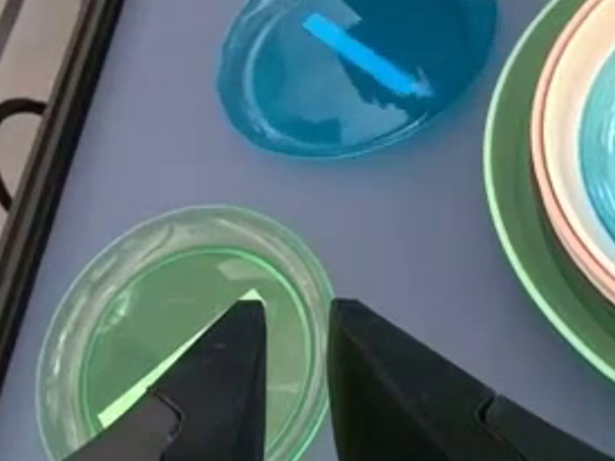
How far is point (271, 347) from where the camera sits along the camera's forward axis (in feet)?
1.139

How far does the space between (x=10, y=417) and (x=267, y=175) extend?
0.190m

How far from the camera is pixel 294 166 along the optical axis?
1.289ft

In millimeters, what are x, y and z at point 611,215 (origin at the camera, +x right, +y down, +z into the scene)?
(110, -6, 276)

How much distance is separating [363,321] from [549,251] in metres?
0.208

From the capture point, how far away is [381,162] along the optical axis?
0.378m

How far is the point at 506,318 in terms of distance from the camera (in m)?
0.321

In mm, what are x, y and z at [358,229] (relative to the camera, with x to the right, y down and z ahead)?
(24, -1, 363)

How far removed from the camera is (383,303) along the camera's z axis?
13.43 inches

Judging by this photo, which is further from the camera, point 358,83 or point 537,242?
point 358,83

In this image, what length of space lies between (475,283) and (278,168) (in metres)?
0.124

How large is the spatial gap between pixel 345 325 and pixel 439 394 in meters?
0.025

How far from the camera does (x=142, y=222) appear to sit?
1.344 ft

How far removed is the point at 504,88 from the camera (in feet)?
1.071

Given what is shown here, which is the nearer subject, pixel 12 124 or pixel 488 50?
pixel 488 50

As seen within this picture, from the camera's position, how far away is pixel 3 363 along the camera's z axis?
1.279 ft

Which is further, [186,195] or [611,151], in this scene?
[186,195]
